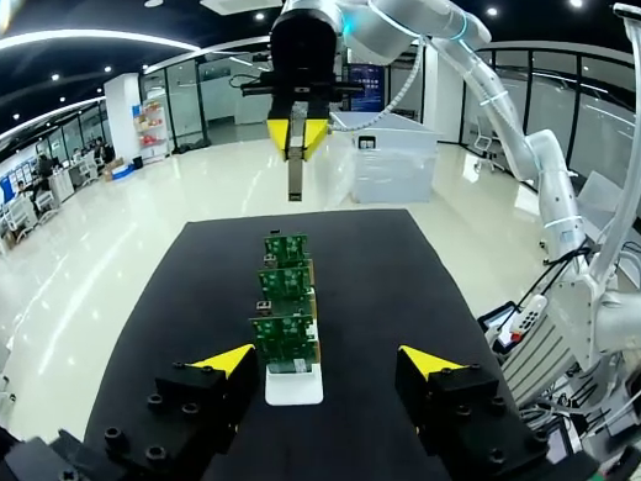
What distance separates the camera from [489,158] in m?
4.194

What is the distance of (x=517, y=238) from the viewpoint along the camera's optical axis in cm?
206.2

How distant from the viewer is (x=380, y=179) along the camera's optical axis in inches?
94.72

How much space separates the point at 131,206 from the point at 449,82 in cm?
615.5

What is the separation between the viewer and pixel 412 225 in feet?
2.301

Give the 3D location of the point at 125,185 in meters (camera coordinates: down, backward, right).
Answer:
(-1.096, -3.865, -3.755)

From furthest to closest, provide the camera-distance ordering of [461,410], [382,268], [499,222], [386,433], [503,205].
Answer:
1. [503,205]
2. [499,222]
3. [382,268]
4. [386,433]
5. [461,410]

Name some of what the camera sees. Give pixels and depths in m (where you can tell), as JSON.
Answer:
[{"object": "white holder", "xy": [296, 387], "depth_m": 0.318}, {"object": "module", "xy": [296, 175], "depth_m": 0.238}, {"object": "boards", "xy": [284, 311]}]

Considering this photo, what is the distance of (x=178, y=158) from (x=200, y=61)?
2.289 meters

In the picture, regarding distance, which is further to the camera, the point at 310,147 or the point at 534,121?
the point at 534,121

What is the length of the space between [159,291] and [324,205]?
2.207m

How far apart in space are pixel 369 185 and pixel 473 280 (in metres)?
1.311

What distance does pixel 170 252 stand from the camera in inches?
24.51

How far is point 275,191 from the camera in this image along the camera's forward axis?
293.1cm

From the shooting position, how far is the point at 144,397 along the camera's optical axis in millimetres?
284

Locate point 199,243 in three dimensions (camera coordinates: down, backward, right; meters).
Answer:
(0.005, -0.653, -0.331)

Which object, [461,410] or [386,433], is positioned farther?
[386,433]

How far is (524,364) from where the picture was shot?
525mm
